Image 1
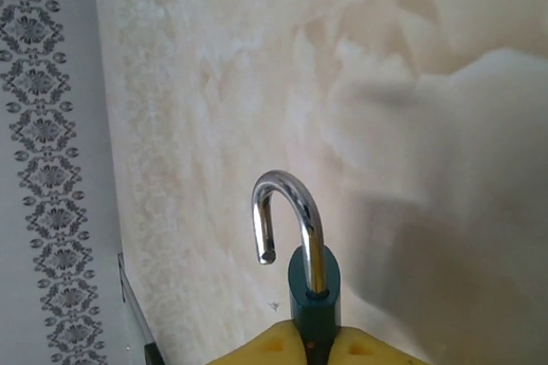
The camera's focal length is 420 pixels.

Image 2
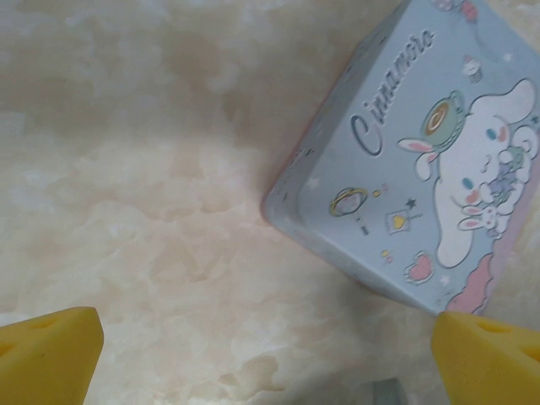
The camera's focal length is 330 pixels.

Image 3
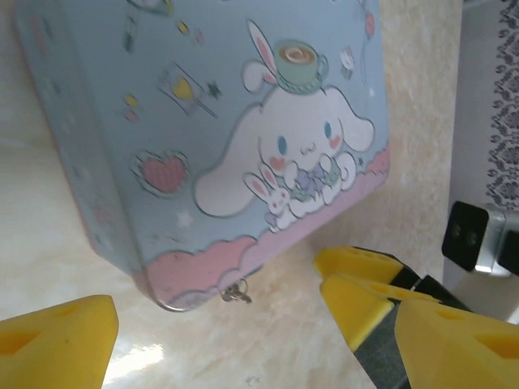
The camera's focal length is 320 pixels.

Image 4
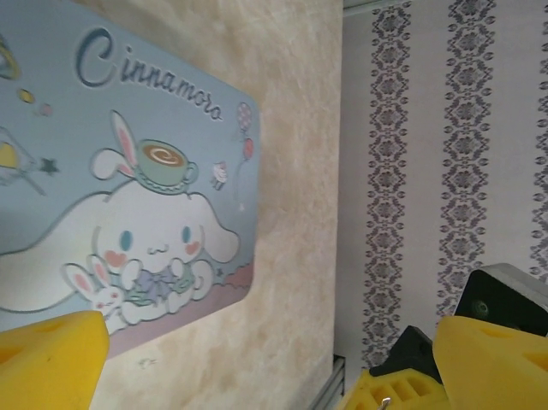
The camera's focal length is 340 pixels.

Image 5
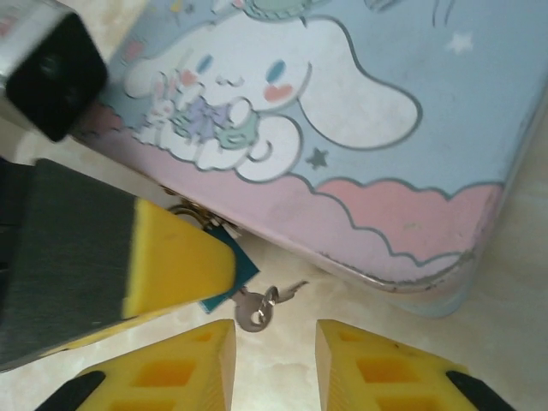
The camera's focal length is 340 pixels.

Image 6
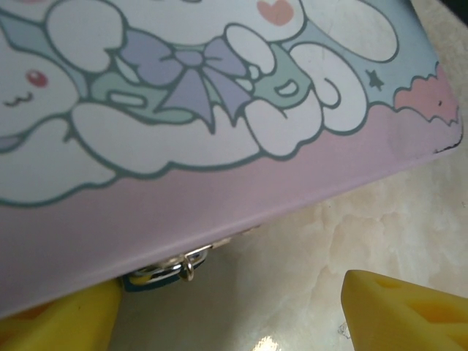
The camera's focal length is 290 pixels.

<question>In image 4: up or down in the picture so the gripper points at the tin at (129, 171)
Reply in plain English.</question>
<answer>It has to go up to point at the tin at (129, 171).</answer>
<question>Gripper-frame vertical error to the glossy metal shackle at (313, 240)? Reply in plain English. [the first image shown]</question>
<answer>Looks like 2.8 cm up.</answer>
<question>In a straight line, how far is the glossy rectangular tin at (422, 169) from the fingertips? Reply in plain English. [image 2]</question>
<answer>The glossy rectangular tin at (422, 169) is 12.9 cm away.</answer>
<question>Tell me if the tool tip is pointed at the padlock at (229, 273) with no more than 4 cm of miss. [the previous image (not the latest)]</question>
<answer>yes</answer>
